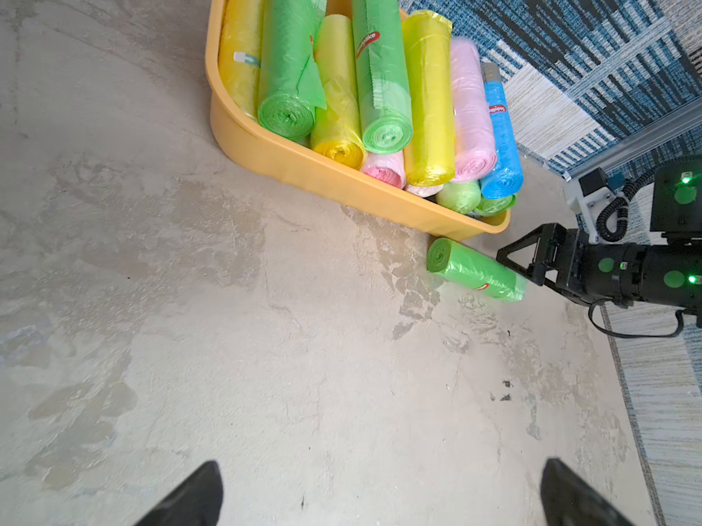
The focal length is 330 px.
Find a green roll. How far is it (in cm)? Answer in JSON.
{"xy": [453, 261], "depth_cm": 37.3}
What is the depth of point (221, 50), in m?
0.27
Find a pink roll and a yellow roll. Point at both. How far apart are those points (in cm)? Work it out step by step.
Pink roll: pixel (476, 154), depth ≈ 31.0 cm
Yellow roll: pixel (427, 27), depth ≈ 29.8 cm
Difference in the image plane ≈ 11.4 cm
Depth difference = 31.0 − 29.8 = 1.2 cm
Total distance = √(difference in the image plane² + depth difference²) = √(11.4² + 1.2²) = 11.5 cm
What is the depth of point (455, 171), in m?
0.33
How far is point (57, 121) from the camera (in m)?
0.23
